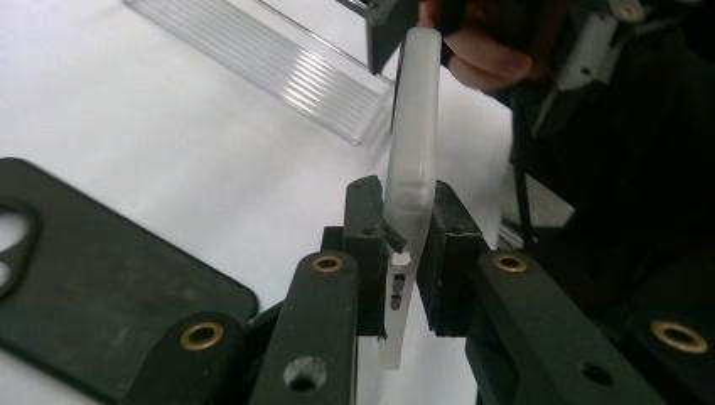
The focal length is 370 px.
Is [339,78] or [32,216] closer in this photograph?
[32,216]

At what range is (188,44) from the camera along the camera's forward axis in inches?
12.67

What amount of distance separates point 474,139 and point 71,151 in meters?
0.371

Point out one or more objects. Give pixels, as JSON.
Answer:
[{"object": "thin case", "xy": [413, 127]}]

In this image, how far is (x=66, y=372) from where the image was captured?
158 mm

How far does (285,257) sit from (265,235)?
0.067ft

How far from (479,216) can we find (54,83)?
35.1cm

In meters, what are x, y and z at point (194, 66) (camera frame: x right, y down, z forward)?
(-0.139, -0.116, 0.310)

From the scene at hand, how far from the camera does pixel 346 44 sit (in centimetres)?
42.5

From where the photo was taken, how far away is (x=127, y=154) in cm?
24.0

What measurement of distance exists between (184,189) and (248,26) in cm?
21.5

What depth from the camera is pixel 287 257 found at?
243 millimetres

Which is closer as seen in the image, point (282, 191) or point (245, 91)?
point (282, 191)

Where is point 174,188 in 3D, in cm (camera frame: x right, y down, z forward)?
(-12.0, -1.0, 23.9)

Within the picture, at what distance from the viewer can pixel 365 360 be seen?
223mm

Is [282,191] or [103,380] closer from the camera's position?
[103,380]

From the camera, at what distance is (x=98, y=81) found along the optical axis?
0.264 metres

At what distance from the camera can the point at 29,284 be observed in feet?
0.557
